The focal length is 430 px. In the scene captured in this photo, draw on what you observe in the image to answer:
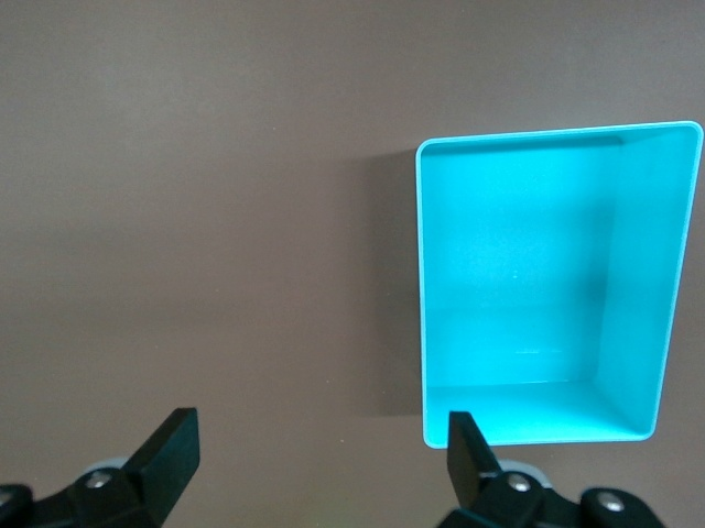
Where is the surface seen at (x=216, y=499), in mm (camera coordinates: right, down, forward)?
(-199, 337, 608)

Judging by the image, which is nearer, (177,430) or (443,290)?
(177,430)

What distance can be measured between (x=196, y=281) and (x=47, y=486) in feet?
1.322

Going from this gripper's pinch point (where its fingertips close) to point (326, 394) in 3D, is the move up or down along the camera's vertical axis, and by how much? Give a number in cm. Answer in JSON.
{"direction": "down", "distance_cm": 10.8}

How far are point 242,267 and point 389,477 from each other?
353 millimetres

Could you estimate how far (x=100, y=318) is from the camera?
0.533 metres

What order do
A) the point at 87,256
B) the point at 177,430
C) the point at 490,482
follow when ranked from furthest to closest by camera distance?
1. the point at 87,256
2. the point at 177,430
3. the point at 490,482

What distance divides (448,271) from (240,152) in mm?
274

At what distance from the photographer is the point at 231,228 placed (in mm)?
496

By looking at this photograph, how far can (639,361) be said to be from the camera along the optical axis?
444 mm

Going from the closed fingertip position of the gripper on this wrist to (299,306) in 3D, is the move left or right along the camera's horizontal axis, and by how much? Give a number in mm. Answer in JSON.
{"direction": "left", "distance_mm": 58}

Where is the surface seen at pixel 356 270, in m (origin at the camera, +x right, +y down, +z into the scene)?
(0.001, 0.005, 0.506)

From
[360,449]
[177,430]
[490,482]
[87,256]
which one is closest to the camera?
[490,482]

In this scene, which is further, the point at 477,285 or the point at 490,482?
the point at 477,285

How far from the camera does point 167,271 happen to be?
0.513m

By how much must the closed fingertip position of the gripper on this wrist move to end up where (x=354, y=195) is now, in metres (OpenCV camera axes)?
(0.010, -0.139, 0.318)

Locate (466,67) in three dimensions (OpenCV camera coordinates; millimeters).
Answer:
(116, -207, 441)

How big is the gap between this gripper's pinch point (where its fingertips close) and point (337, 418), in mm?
424

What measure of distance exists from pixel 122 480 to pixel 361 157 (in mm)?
408

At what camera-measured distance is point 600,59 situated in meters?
0.435

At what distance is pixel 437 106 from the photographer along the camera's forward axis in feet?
1.484

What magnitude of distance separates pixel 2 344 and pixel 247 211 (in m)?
0.376

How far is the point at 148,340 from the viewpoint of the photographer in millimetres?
540

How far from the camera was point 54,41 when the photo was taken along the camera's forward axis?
44.6 cm

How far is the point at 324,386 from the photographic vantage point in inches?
21.67

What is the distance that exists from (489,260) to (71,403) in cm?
57.8

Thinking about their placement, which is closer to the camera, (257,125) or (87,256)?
(257,125)
